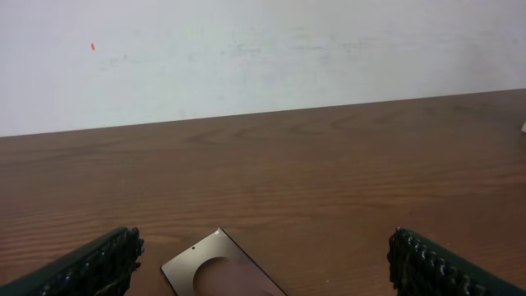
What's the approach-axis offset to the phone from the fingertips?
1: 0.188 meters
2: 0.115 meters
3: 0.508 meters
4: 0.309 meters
2
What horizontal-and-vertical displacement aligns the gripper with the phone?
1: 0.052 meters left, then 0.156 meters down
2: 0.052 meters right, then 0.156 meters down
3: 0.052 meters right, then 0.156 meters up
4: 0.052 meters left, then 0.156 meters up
1
